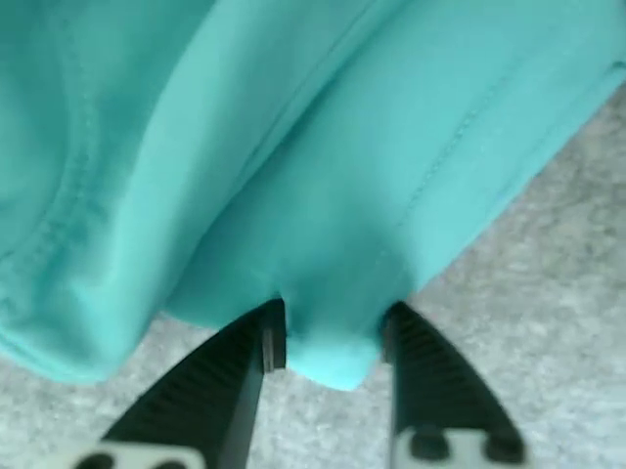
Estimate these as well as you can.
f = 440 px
Which is closest to the camera between the point at (152, 410) and the point at (580, 442)?
Going with the point at (152, 410).

What's the z-distance of the point at (564, 231) from the camera? Use cm.
Its depth is about 13.4 cm.

Please tell me whether the point at (582, 291) or the point at (438, 375) is farther from the camera.
The point at (582, 291) is the more distant one.

